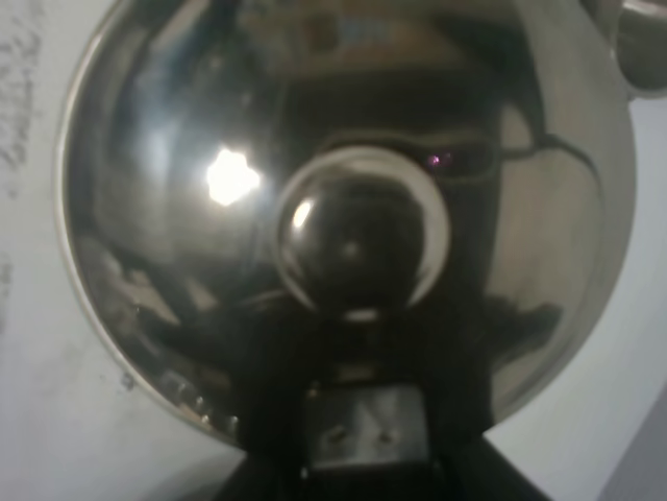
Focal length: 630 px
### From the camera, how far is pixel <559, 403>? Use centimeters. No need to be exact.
Approximately 38 cm.

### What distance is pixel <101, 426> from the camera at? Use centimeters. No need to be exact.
Approximately 24 cm.

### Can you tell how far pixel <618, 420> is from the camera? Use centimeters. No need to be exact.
Approximately 42 cm.

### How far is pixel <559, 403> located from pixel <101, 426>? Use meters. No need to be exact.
Approximately 0.27 m.

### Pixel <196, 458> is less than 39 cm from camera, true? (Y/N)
Y.

